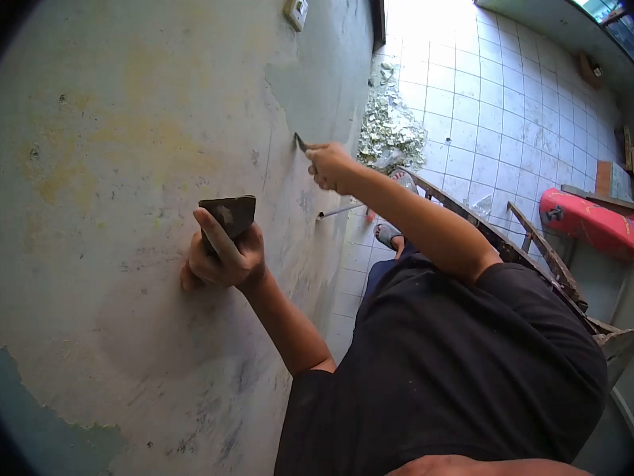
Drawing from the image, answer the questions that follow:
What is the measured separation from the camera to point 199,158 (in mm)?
241

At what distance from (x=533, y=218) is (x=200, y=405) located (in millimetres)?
2203

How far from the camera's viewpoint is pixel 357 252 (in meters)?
1.895

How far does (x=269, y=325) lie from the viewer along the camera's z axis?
1.227 ft

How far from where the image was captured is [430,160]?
1.543 m

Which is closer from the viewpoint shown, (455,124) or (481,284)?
(481,284)

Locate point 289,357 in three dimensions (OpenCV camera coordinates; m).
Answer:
(-0.051, 0.212, 0.397)

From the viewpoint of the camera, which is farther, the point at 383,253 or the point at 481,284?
the point at 383,253

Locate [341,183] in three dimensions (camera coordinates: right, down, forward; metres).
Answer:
(0.041, -0.091, 0.399)

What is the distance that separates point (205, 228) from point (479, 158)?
6.113 ft

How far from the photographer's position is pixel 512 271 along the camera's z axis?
0.817 feet

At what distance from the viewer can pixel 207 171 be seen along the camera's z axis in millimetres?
261

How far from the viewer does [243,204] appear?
0.227 meters

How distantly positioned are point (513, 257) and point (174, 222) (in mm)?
719

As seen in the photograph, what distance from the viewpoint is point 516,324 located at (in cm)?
17.9

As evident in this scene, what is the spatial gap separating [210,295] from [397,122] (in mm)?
1650

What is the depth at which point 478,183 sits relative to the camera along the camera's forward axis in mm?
1482

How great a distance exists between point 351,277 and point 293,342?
1.505 m

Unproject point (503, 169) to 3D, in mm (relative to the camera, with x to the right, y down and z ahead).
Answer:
(1382, -514, 1379)

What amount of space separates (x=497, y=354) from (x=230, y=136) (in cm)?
39.9
